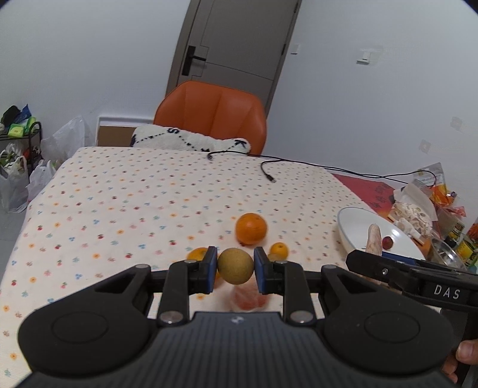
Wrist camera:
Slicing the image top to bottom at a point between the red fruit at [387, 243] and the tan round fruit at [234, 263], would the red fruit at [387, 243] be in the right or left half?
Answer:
right
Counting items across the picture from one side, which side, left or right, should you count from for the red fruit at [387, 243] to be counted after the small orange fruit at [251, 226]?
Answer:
left
